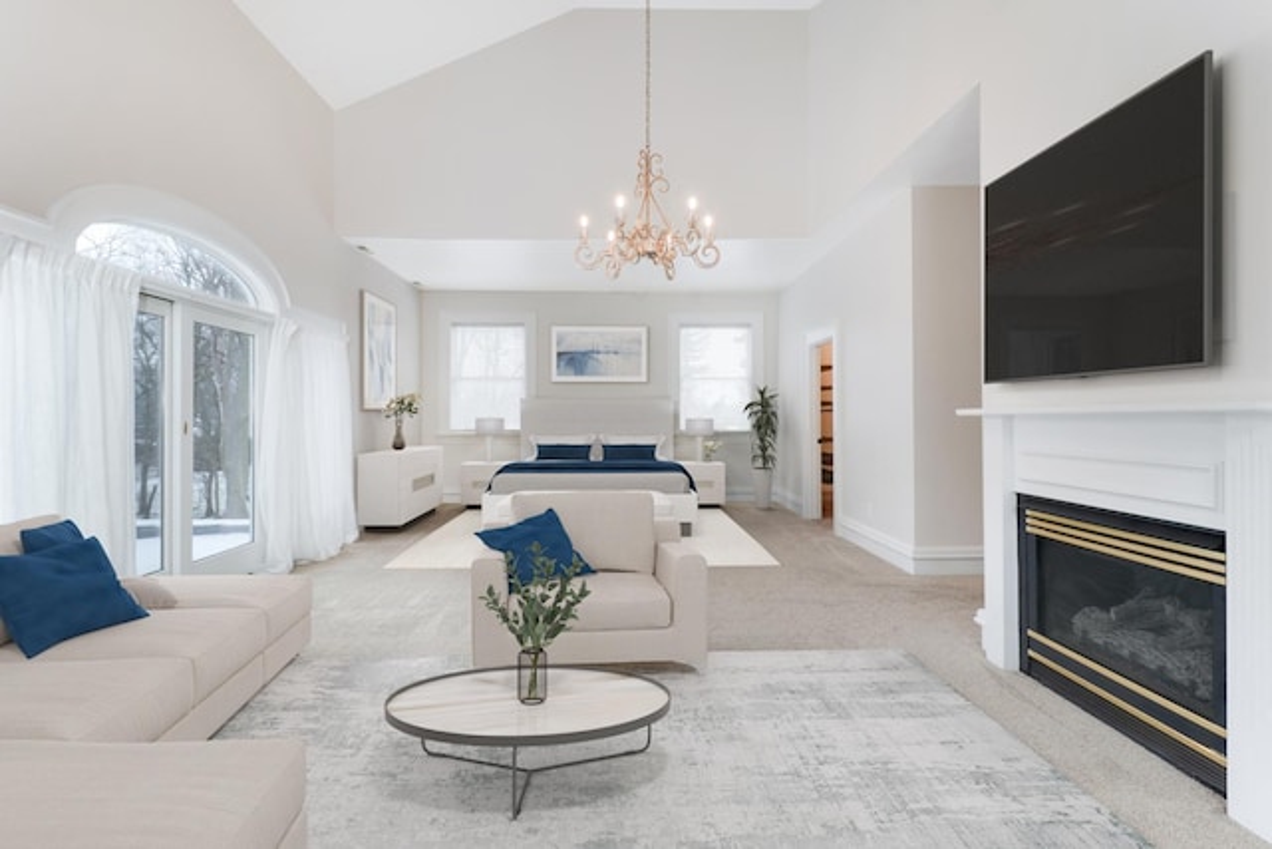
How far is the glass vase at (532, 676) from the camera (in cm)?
234.4
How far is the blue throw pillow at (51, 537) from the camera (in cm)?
279.5
